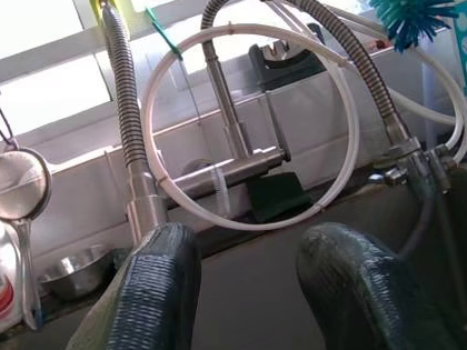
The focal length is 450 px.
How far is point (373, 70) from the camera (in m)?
0.360
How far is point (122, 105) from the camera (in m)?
0.288
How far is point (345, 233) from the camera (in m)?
0.086
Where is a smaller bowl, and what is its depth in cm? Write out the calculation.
Position in the image: (82, 272)
Edge pixels: (43, 289), (112, 261)
Size in pixels = sqrt((112 - 43)^2 + (289 - 261)^2) = 74 px
Actual size: about 7.6 cm
Depth = focal length * actual size / size in pixels = 450 * 7.6 / 74 = 46.2 cm
